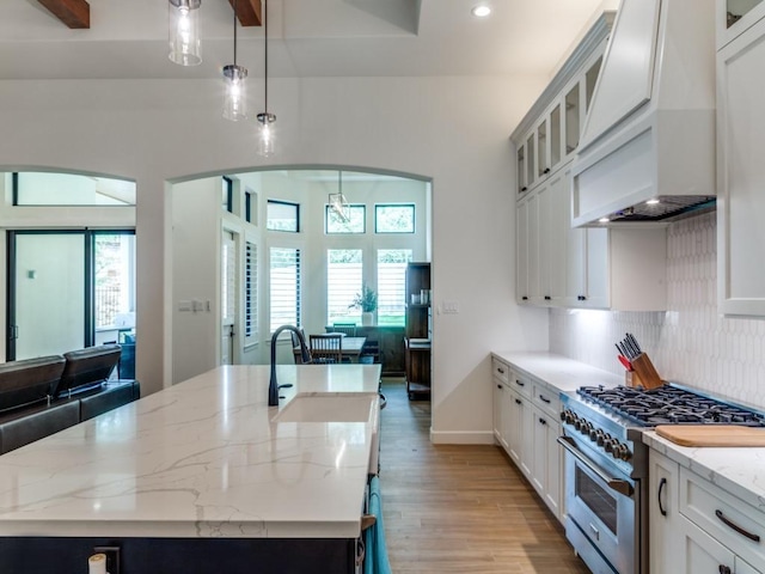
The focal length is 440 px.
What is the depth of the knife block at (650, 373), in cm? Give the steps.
Edge pixels: (638, 355), (658, 388)
Physical size ~ 21.1 cm
Apparent size = sqrt((658 - 638)**2 + (388 - 355)**2) = 39 px
Distance from the camera = focal length * physical size / apparent size = 440 * 21.1 / 39 = 238.1 cm
